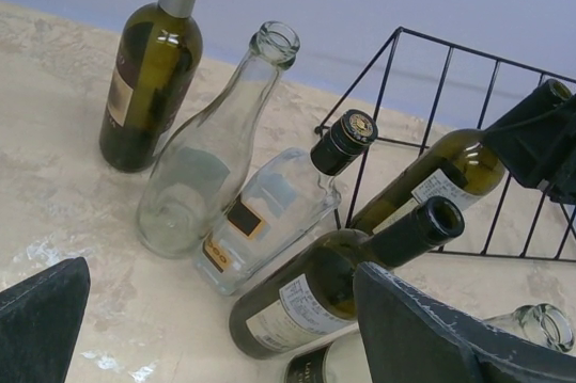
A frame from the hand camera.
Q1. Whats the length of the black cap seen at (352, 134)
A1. around 0.053 metres

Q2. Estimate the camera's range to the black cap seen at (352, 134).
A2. around 0.318 metres

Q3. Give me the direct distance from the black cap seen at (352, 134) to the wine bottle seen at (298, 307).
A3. around 0.152 metres

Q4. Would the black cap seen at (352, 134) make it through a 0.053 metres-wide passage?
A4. yes

